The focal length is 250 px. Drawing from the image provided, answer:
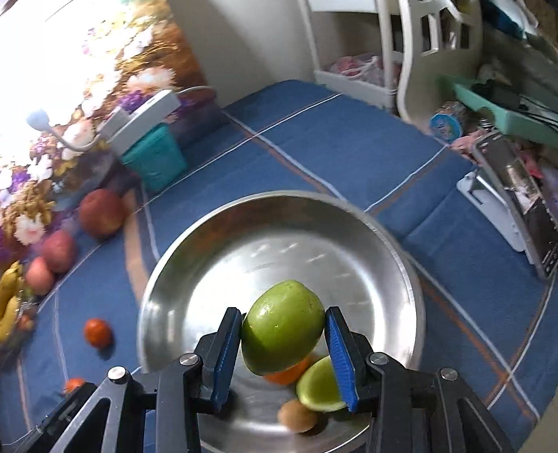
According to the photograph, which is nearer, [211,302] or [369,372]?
[369,372]

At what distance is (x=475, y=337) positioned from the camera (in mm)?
137

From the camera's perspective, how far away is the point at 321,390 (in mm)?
126

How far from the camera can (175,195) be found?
323mm

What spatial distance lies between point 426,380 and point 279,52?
23.35 inches

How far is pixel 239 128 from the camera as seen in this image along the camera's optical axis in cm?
39.2

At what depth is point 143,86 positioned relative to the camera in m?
0.309

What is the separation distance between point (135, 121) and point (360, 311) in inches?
13.68

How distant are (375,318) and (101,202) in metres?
0.372

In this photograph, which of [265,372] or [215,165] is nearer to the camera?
[265,372]

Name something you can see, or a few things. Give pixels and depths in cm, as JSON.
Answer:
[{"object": "mango", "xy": [282, 328], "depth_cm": 10.2}, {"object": "green fruit", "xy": [317, 387], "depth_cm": 12.8}, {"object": "bowl", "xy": [186, 272], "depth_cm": 22.7}, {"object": "tan fruit", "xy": [296, 415], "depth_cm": 12.8}]

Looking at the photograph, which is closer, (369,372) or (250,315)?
(369,372)

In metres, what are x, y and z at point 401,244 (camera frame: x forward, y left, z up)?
(0.207, -0.114, -0.014)

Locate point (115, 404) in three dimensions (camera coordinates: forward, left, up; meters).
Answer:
(0.046, 0.050, -0.051)

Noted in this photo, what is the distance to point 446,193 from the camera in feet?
0.746

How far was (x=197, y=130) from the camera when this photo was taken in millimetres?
398

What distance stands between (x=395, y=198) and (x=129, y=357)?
33.3 cm

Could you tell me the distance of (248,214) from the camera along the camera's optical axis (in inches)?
9.39
